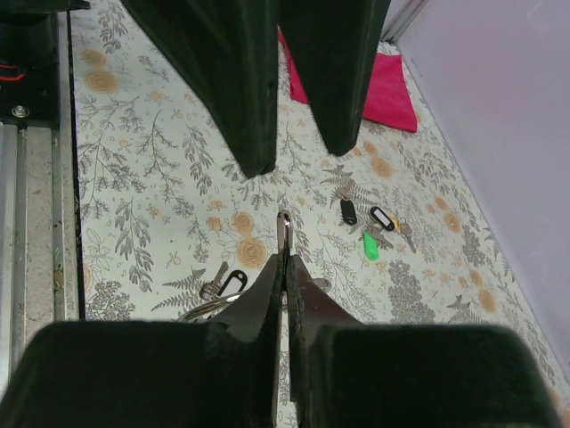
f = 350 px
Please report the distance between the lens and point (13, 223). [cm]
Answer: 32.7 cm
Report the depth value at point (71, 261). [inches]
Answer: 13.2 in
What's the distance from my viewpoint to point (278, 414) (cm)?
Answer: 7.7 cm
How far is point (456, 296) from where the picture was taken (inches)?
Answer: 22.0 in
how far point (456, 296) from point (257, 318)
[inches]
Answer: 22.1 in
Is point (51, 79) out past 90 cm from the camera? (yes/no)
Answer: No
